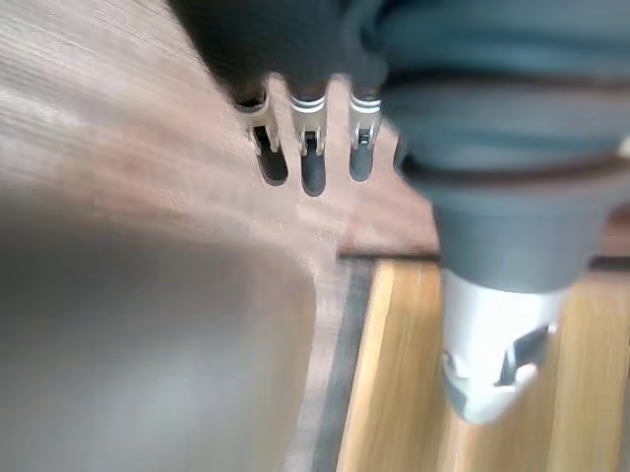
Which one is more in the foreground, the spot at pixel [319, 126] or the spot at pixel [503, 316]? The spot at pixel [503, 316]
How far does the camera sit from the spot at pixel [11, 62]? 11.9 inches
How far into the scene is the spot at pixel [144, 110], counting from the camera? 14.5 inches
distance camera the spot at pixel [140, 54] 14.5 inches
Along the viewing direction, how far away is the spot at pixel [19, 110]? 12.0 inches
How far does the camera sit from the spot at pixel [124, 111]? 14.1 inches
